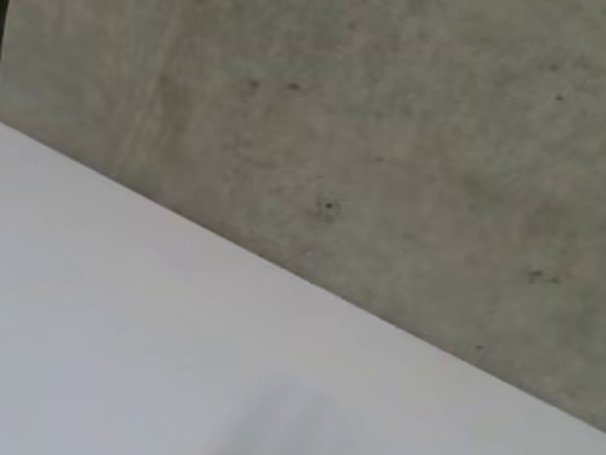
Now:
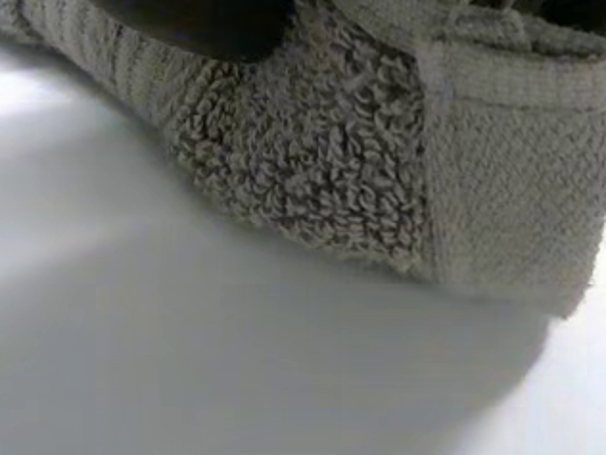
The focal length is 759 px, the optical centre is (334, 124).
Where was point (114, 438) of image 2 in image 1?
out of view
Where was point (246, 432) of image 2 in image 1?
out of view
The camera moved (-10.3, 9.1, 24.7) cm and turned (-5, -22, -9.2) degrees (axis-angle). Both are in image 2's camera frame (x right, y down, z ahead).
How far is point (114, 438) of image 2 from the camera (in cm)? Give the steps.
In image 1: out of view, so can't triangulate
Depth ~ 7.6 cm
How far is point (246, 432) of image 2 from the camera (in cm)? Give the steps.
In image 1: out of view, so can't triangulate
Depth ~ 8.3 cm
